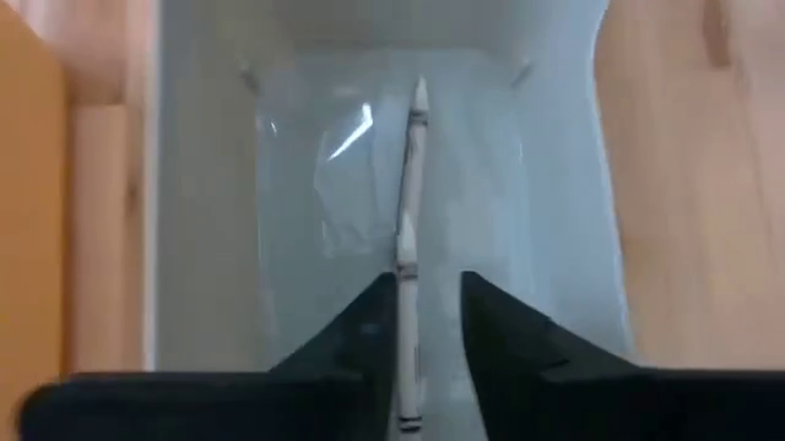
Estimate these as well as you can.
range to the grey crayon at x=411, y=208 from gripper tips ... 7 cm.
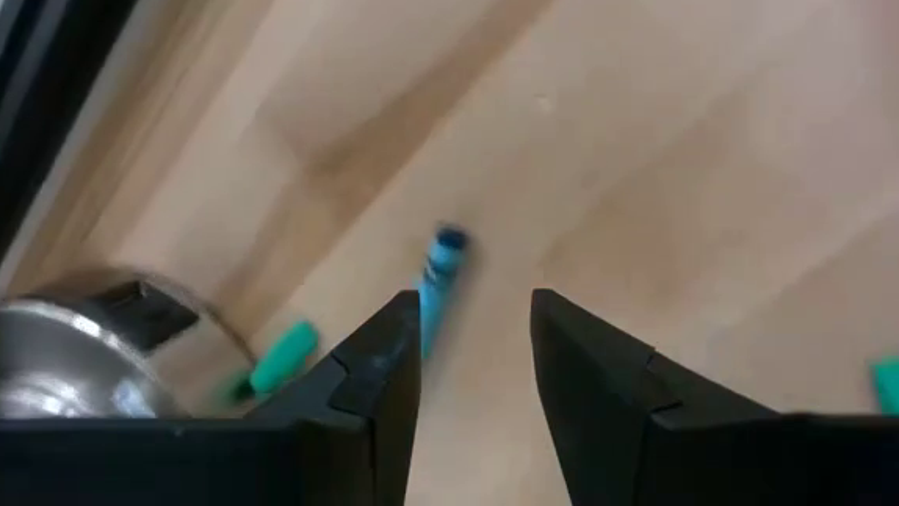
range to the blue-green crayon at x=442, y=268 from gripper tips ... 3 cm.
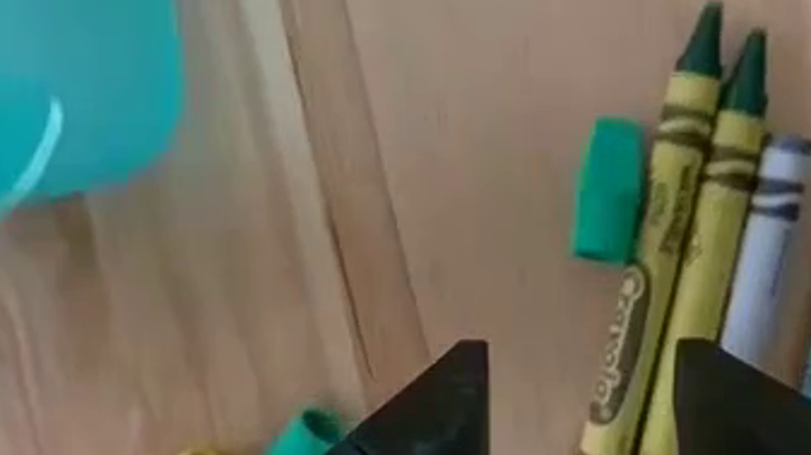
range to the short teal stub at x=607, y=188 from gripper tips ... 4 cm.
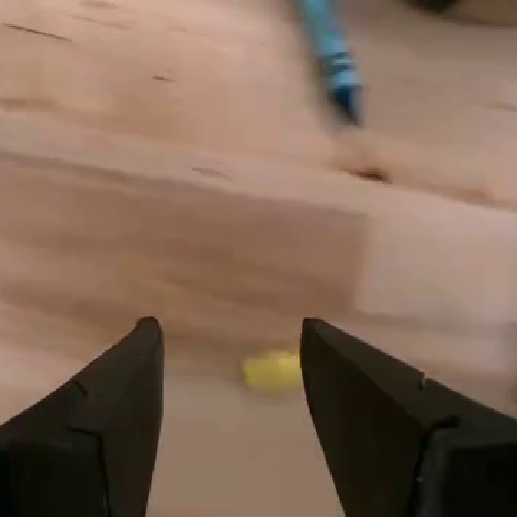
range to the blue crayon at x=328, y=53 from gripper tips ... 10 cm.
